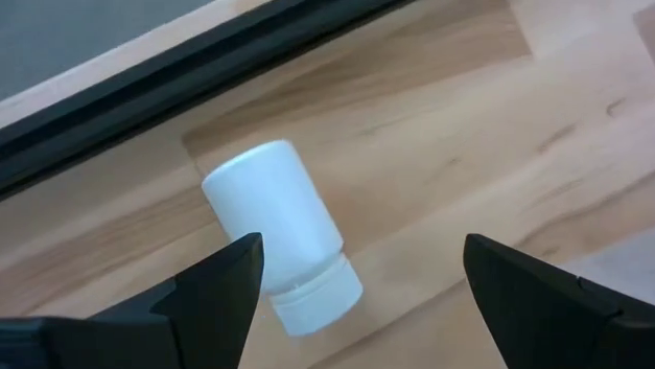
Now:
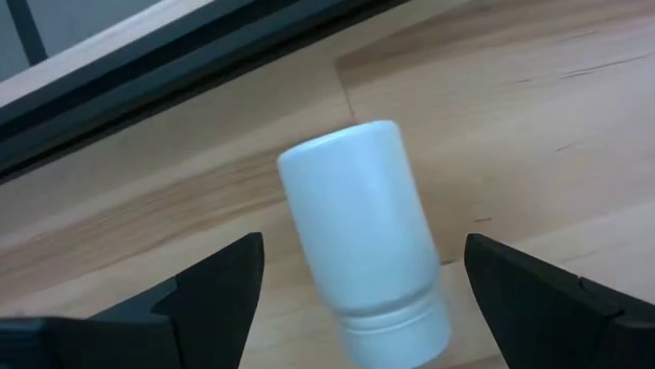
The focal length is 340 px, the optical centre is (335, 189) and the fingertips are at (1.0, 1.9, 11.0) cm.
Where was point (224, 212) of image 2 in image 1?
[97, 270]
